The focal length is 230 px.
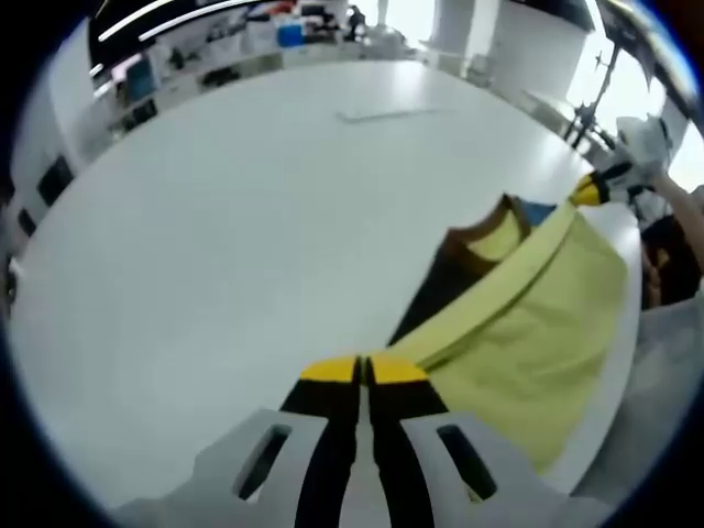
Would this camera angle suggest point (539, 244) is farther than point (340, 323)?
Yes

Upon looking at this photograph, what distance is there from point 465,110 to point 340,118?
1.069ft

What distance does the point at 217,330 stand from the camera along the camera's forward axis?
148 mm

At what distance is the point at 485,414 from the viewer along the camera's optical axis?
0.384 ft

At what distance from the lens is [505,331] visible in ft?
0.493

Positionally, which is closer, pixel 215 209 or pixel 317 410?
pixel 317 410

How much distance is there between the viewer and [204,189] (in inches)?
9.15

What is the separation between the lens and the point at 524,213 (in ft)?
0.760

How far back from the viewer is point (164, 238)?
190mm

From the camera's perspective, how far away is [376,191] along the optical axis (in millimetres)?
238

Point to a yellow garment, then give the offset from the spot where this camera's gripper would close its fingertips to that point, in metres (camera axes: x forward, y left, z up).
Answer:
[539,319], offset (0.034, -0.161, -0.004)

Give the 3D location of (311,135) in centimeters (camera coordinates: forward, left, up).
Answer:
(30.3, 7.1, 17.8)

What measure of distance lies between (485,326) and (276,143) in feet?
1.085

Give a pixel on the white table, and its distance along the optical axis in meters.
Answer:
(220, 242), 0.192 meters

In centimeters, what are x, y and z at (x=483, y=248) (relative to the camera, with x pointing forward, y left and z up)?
(19.9, -11.5, 1.0)

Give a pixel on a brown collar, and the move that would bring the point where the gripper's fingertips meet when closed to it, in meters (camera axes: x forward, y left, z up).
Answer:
[473,237], offset (0.081, -0.110, 0.071)

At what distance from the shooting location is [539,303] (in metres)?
0.167

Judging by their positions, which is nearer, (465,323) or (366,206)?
(465,323)

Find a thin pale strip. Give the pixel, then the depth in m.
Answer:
(384, 112), 0.368 m

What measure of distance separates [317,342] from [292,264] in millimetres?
67

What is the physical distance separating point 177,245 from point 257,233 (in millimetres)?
95
